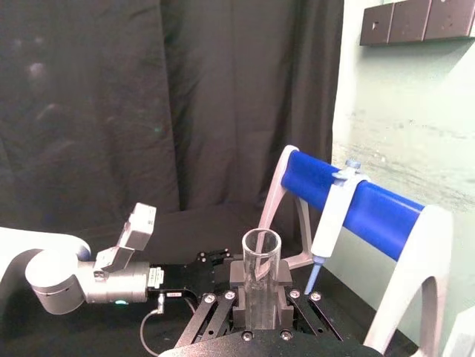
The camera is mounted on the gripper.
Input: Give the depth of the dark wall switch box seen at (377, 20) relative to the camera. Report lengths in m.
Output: 0.715 metres.
